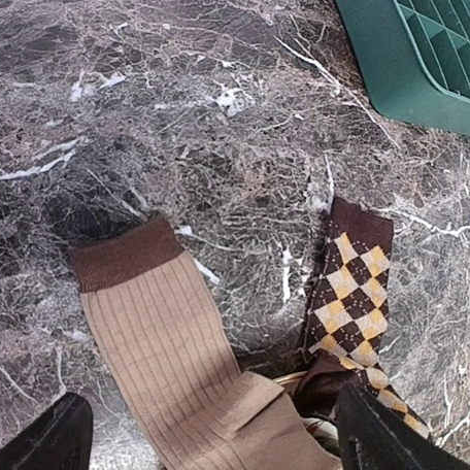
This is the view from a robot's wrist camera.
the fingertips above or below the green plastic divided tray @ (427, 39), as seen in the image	below
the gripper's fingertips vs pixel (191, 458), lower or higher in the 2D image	higher
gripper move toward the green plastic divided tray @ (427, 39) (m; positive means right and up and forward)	(+0.23, +0.14, +0.27)
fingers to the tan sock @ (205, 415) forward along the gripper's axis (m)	0.07
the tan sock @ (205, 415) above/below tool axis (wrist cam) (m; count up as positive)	-0.11
